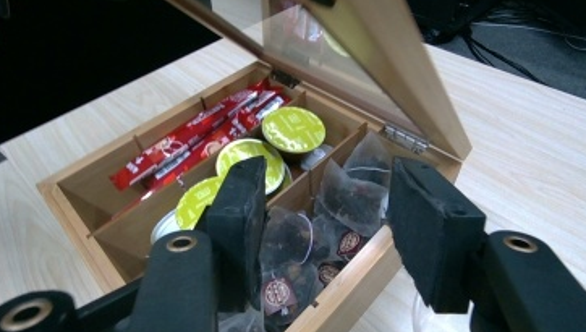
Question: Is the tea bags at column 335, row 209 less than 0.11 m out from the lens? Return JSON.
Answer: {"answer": false}

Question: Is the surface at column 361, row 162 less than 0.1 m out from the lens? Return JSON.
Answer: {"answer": false}

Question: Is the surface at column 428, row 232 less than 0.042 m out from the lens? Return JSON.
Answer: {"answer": false}

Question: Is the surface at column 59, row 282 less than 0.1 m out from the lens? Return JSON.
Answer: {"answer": false}

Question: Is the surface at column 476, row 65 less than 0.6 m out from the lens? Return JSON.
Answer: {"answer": true}

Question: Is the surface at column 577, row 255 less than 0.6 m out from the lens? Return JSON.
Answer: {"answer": true}

